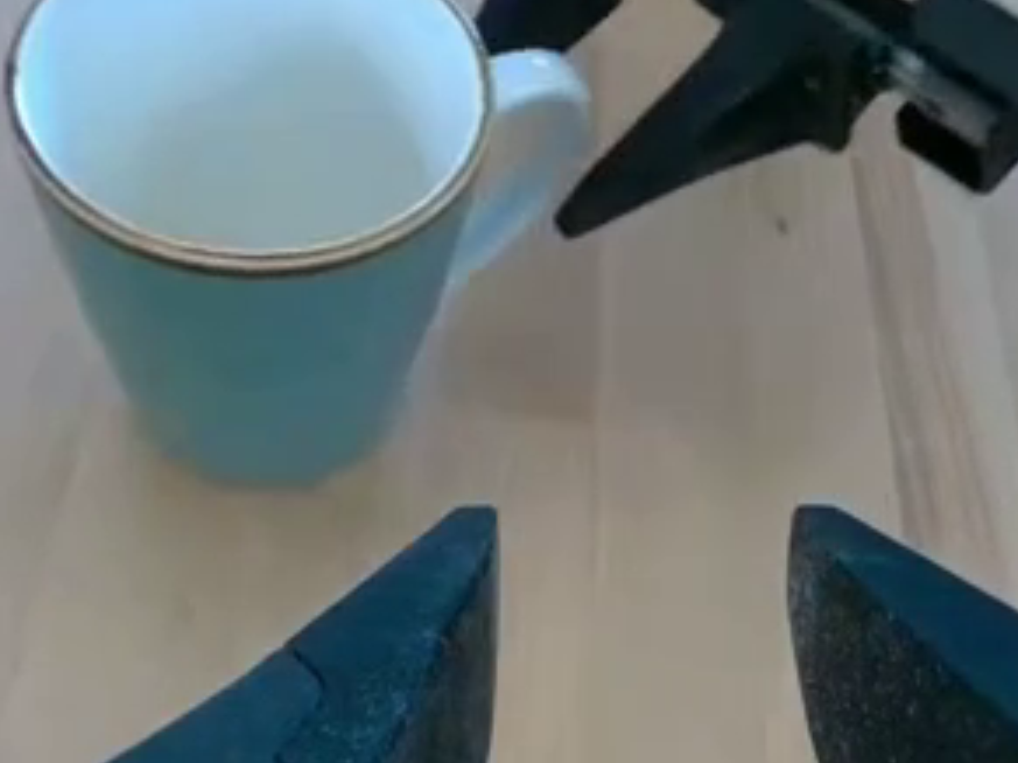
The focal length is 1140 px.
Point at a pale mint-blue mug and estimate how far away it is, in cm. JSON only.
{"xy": [264, 96], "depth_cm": 23.5}
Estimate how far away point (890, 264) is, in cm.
39.7
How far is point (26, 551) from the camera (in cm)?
29.2
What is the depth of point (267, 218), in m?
0.226
